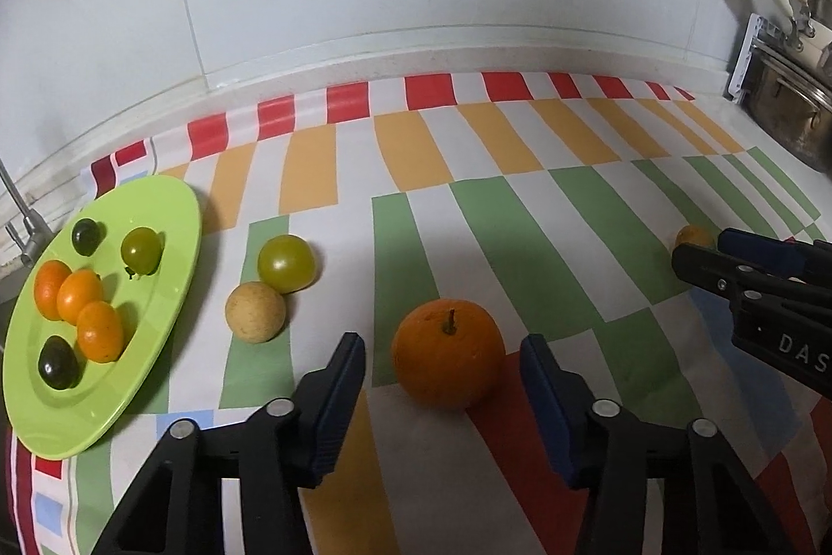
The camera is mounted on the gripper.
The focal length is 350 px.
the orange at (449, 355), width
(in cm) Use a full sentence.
The true width of the orange at (449, 355) is 3.9 centimeters.
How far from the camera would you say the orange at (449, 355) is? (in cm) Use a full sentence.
Measured from the camera, the orange at (449, 355) is 10.7 centimeters away.
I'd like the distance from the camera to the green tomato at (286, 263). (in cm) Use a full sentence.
The z-distance from the camera to the green tomato at (286, 263) is 14.8 centimeters.
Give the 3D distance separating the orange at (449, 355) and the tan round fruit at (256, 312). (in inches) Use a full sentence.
The direct distance between the orange at (449, 355) and the tan round fruit at (256, 312) works out to 3.2 inches.
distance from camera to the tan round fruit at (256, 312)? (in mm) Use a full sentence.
Measured from the camera, the tan round fruit at (256, 312) is 129 millimeters away.
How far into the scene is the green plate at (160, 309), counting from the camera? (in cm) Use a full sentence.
The green plate at (160, 309) has a depth from the camera of 13.1 centimeters.
